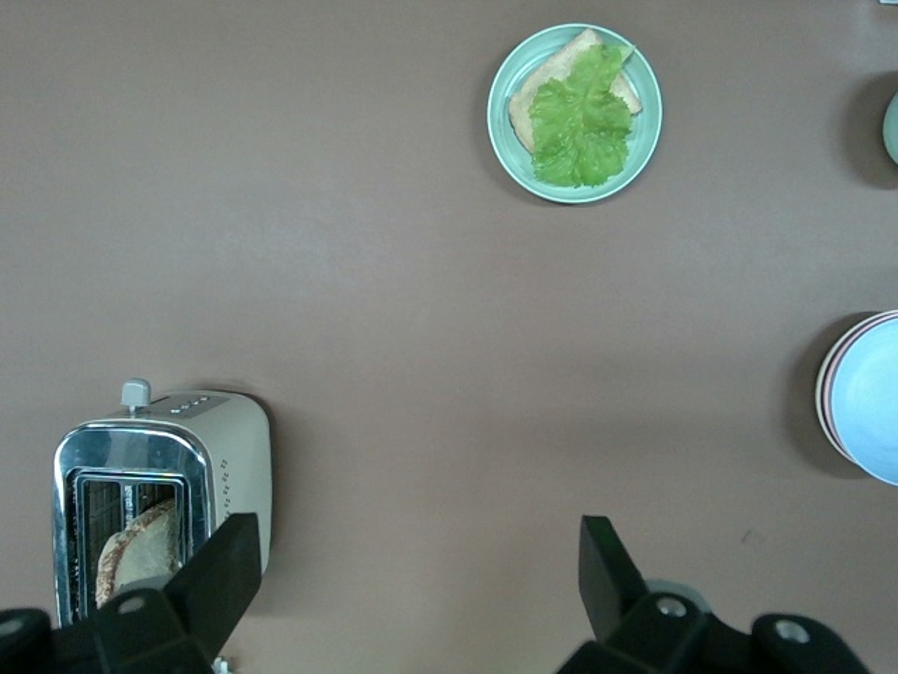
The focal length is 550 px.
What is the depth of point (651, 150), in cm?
62.3
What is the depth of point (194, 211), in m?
0.653
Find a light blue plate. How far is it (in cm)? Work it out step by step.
Position in the image: (865, 382)
Edge pixels: (864, 332), (864, 469)
Span in pixels = 469 - 332 = 137 px
Actual span: about 16.2 cm
Distance from the camera = focal length * actual span / span in pixels = 550 * 16.2 / 137 = 65.0 cm
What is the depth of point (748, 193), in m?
0.645
